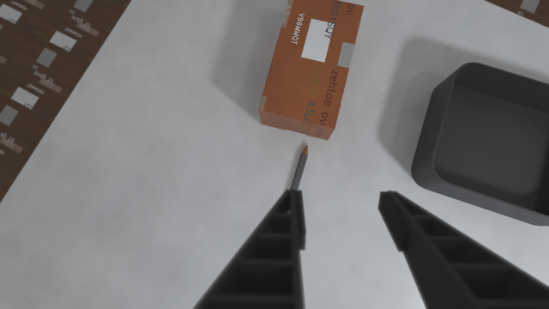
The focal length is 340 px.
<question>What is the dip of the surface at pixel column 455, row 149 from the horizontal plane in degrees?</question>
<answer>0</answer>
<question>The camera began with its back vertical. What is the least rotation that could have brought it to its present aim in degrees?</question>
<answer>80</answer>
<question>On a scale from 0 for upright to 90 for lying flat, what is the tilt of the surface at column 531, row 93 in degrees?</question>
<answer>0</answer>
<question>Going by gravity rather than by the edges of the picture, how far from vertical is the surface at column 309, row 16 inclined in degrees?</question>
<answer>90</answer>
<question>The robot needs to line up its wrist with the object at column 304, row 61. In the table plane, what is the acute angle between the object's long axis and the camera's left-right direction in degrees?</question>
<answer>75</answer>
